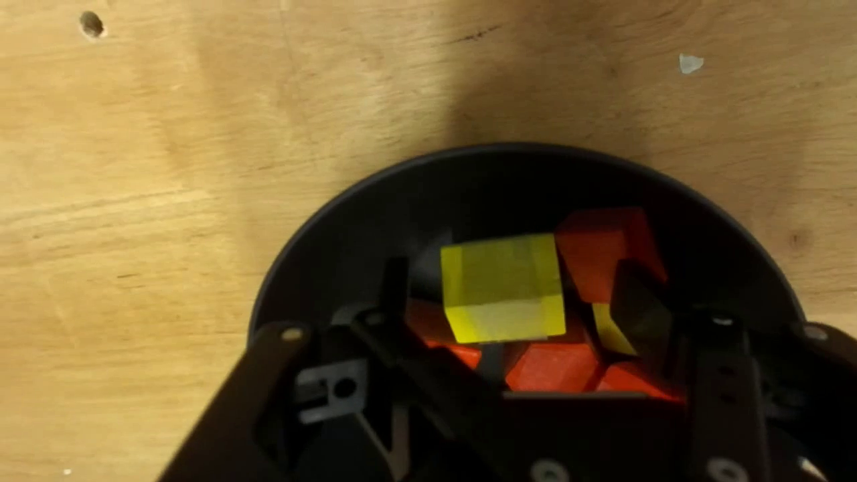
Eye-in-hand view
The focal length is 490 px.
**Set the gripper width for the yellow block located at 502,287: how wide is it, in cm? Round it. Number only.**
4

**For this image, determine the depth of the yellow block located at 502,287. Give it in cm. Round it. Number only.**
15

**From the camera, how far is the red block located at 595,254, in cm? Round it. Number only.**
16

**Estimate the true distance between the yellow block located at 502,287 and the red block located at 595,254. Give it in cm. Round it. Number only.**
3

